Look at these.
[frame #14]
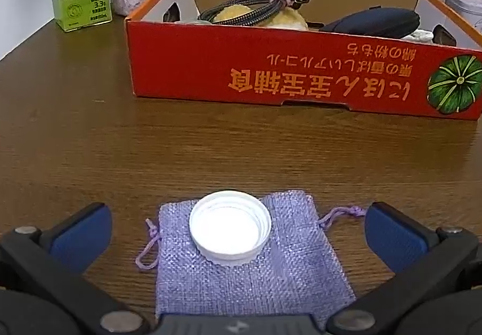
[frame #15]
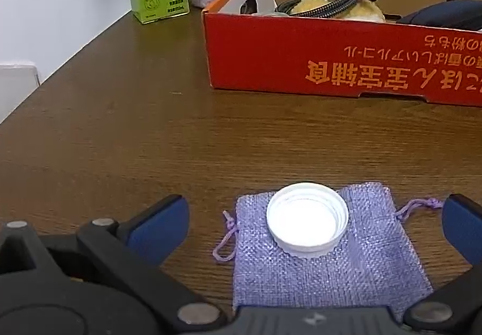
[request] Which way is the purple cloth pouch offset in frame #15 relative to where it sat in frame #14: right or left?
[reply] right
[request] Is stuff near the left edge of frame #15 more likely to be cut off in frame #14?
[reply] yes
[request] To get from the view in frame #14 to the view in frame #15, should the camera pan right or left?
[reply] left
